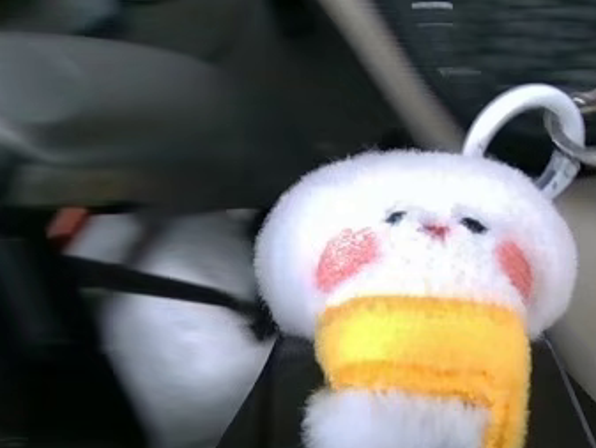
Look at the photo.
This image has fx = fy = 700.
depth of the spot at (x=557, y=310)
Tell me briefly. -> The distance between the lens and the spot at (x=557, y=310) is 7.7 cm.
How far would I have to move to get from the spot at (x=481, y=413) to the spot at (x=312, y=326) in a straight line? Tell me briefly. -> A string stretched from the spot at (x=481, y=413) to the spot at (x=312, y=326) would measure 2.0 cm.
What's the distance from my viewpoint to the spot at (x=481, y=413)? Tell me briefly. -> Seen from the camera, the spot at (x=481, y=413) lies at a depth of 5.9 cm.
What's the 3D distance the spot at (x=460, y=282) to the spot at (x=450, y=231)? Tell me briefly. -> The distance separating the spot at (x=460, y=282) and the spot at (x=450, y=231) is roughly 0.8 cm.
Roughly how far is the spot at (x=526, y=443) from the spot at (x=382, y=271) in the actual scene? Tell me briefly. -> The distance separating the spot at (x=526, y=443) and the spot at (x=382, y=271) is roughly 2.1 cm.
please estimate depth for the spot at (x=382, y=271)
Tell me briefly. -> The spot at (x=382, y=271) sits 6.7 cm from the camera.
